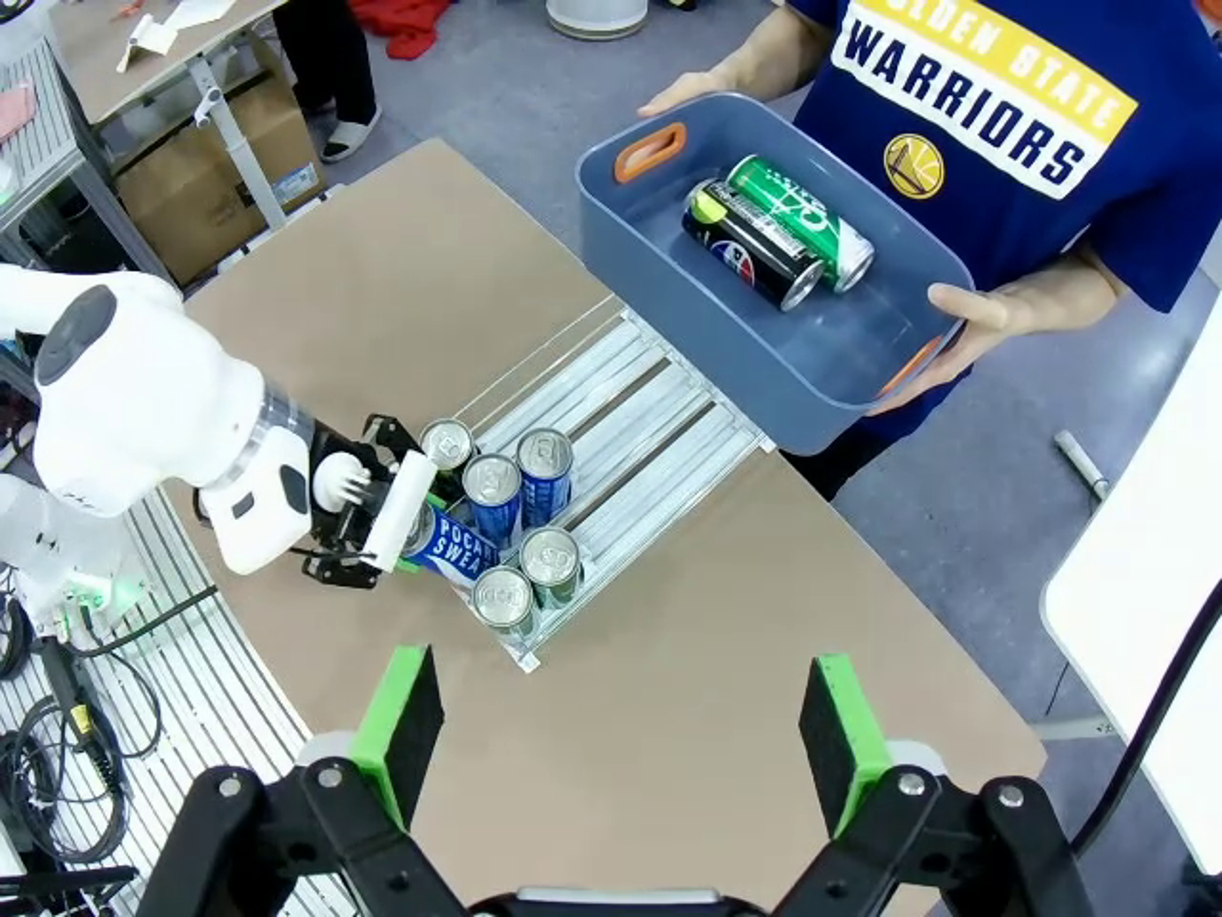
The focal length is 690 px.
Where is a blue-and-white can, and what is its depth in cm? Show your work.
Location: (545, 449)
Edges: (522, 478), (569, 478)
Size in the image = 569 - 522 = 47 px
Actual size: about 4.3 cm
Distance = focal length * actual size / size in the image = 690 * 4.3 / 47 = 63.1 cm
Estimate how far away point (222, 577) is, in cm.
69.9
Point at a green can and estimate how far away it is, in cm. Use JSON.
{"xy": [757, 180], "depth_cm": 51.8}
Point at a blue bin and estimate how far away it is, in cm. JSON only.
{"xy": [690, 297], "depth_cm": 47.4}
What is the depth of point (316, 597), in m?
0.700
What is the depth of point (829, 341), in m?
0.541
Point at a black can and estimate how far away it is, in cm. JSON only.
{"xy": [722, 220], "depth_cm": 51.5}
